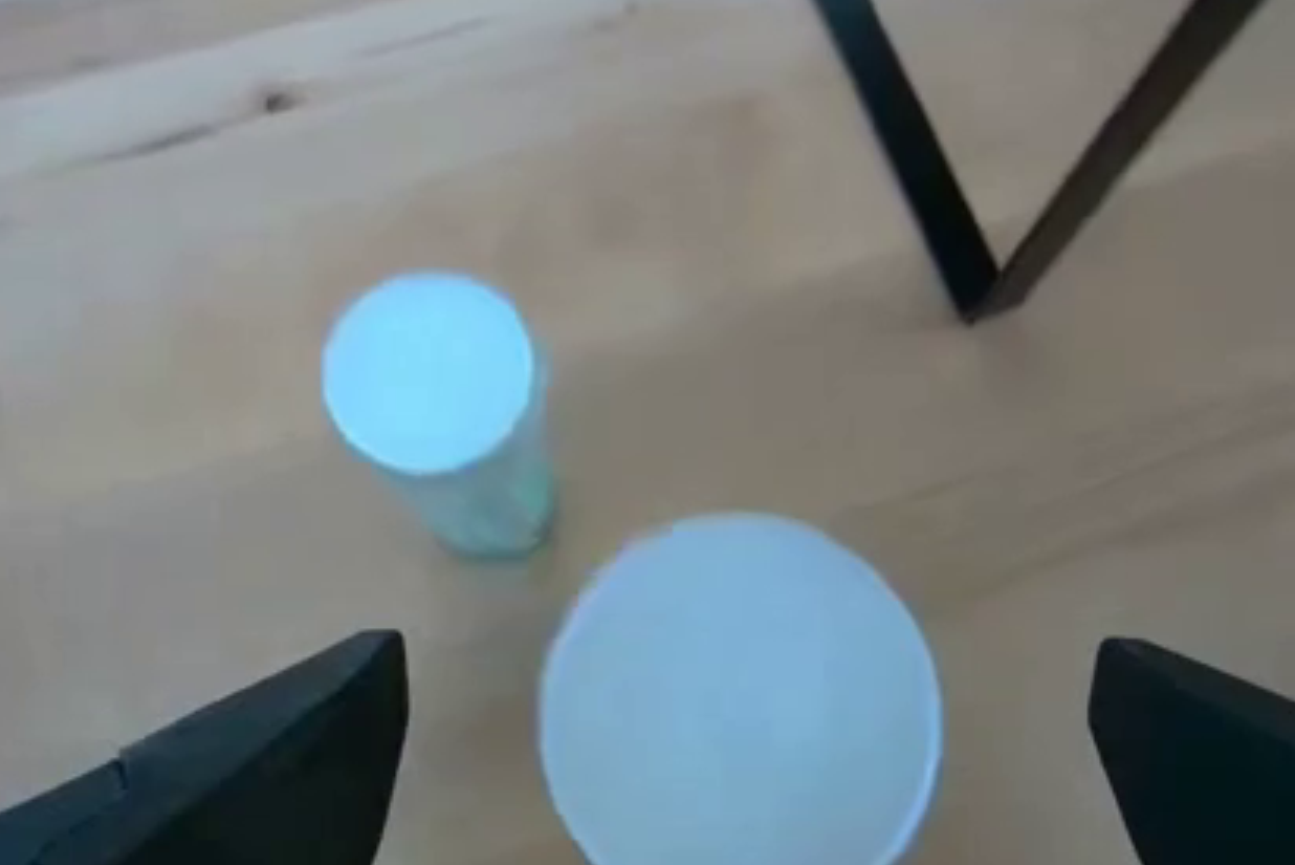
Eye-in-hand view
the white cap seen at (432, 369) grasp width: 2.8 cm
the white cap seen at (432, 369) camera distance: 13.3 cm
